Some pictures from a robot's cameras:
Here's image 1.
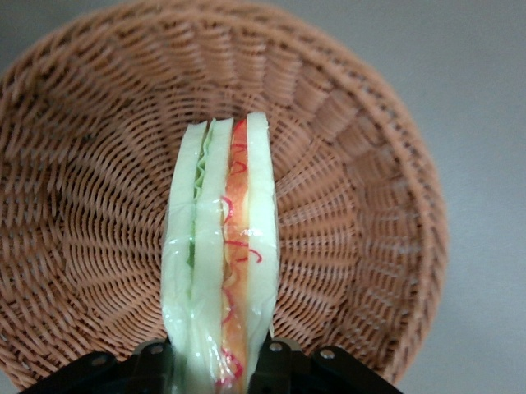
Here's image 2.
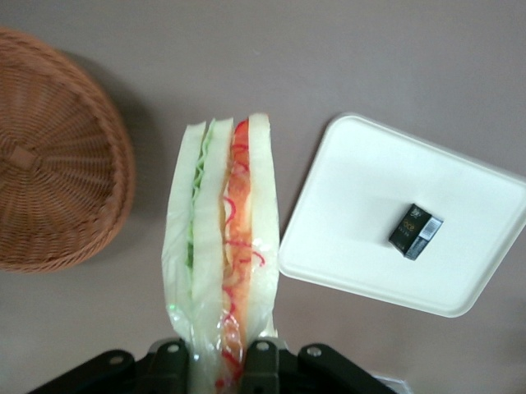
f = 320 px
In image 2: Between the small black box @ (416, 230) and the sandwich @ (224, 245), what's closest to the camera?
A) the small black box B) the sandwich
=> B)
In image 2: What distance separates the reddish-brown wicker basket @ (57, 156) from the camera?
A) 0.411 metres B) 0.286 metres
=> A)
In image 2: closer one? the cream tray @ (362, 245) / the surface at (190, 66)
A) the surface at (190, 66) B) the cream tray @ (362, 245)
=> A)
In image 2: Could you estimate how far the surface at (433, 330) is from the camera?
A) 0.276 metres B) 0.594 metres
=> B)
